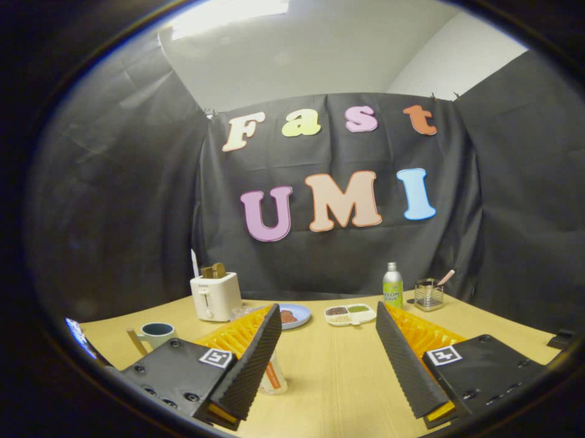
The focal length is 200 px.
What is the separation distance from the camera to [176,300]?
0.818 metres

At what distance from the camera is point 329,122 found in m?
1.061

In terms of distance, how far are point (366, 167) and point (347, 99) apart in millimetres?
636

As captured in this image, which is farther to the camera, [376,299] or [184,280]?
[184,280]

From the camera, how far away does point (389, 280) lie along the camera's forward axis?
49.8 centimetres

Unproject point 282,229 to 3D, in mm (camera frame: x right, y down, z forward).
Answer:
(-52, 59, 1003)

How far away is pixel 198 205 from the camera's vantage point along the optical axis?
46.73 inches

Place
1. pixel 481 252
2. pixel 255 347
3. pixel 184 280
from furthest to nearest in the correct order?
pixel 184 280, pixel 481 252, pixel 255 347

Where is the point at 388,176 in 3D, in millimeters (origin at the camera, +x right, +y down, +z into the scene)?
(468, -251, 908)

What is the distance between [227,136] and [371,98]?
1.005 meters

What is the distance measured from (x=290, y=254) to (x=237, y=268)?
316 millimetres

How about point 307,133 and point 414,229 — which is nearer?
point 414,229

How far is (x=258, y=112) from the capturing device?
1.247m

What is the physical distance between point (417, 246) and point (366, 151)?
0.615m

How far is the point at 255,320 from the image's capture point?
0.120 meters

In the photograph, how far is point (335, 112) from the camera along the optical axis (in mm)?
1080

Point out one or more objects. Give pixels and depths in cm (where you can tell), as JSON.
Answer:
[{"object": "white divided dish", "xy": [350, 313], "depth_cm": 55.3}, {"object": "white toaster", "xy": [216, 296], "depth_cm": 56.5}, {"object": "clear holder", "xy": [429, 295]}, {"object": "wooden table", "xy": [335, 373], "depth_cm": 26.8}, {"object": "small bottle", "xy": [392, 284], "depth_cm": 48.9}, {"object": "clear cup", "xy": [275, 380]}]

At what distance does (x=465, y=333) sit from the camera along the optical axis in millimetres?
263
